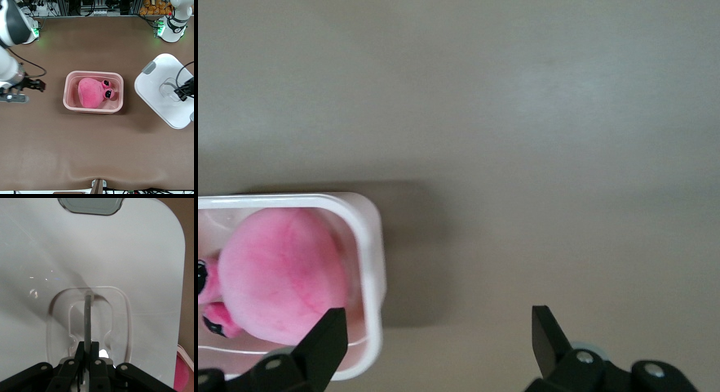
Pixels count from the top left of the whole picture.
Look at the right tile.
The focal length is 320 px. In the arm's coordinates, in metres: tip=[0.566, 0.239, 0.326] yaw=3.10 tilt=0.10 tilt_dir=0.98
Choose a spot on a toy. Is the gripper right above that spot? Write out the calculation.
Toy: at (284, 269)
Spot straight below the gripper: (462, 195)
Gap right in the image ≈ -0.204 m
Gap up in the image ≈ -0.061 m
Image right, in the arm's axes = (cos(yaw), sin(yaw)) = (cos(3.10), sin(3.10)) = (-0.999, 0.042)
Image up, in the arm's axes = (-sin(yaw), cos(yaw)) = (-0.042, -0.999)
Move = gap right × image right + gap up × image up = -0.204 × (-0.999, 0.042) + (-0.061) × (-0.042, -0.999) = (0.206, 0.052) m
Goal = tip + move = (0.566, 0.239) + (0.206, 0.052) = (0.772, 0.291) m
Length of the move = √(0.206² + 0.052²) = 0.212 m
Lined up (within 0.02 m)? 0.212 ≥ 0.02, so no
